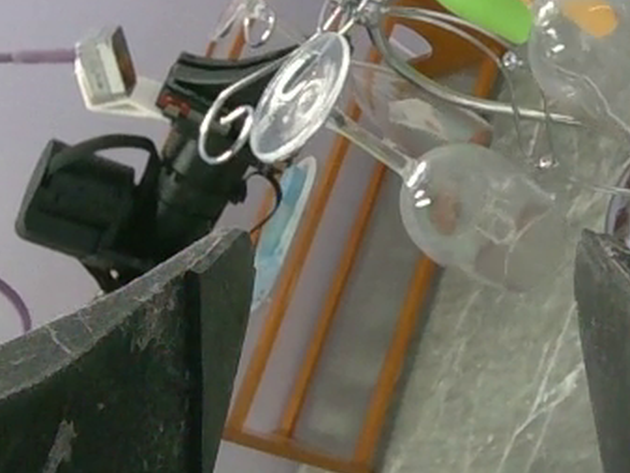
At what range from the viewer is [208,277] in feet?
0.417

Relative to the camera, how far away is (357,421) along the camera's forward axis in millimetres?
850

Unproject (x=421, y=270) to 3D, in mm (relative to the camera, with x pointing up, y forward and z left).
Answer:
(-34, 839, -112)

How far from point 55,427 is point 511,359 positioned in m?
0.655

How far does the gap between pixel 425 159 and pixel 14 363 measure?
341mm

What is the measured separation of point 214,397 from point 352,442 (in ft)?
2.416

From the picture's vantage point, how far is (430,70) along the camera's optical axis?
93.0 centimetres

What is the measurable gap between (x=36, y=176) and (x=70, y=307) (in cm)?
33.3

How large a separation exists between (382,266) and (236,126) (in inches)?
16.20

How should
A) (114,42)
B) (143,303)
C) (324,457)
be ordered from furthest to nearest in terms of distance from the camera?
(324,457), (114,42), (143,303)

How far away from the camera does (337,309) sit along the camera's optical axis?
0.975 metres

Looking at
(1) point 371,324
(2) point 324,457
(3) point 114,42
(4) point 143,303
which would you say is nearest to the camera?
(4) point 143,303

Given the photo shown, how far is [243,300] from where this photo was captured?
0.150 meters

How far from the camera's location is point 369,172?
1.024 m

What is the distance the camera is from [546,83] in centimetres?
39.9

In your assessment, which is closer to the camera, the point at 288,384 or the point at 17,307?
the point at 17,307

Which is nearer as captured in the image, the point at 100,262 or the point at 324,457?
the point at 100,262

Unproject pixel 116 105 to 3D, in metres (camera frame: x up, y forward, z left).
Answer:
(0.086, 0.547, 0.126)

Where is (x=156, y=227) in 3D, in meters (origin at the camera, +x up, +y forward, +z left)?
(0.008, 0.592, 0.108)

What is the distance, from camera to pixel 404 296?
86.4 cm

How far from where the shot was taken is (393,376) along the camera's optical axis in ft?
2.700

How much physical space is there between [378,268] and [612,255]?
0.813 m

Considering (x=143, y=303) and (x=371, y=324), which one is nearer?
(x=143, y=303)
